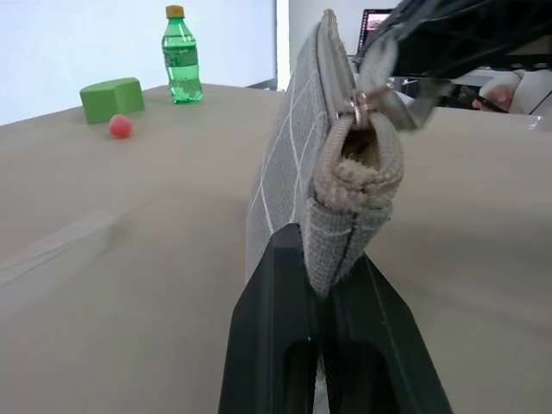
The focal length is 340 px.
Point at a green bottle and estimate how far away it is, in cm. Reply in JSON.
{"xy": [182, 56], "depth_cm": 61.2}
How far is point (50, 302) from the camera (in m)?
0.201
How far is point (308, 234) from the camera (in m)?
0.063
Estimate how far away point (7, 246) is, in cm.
25.1
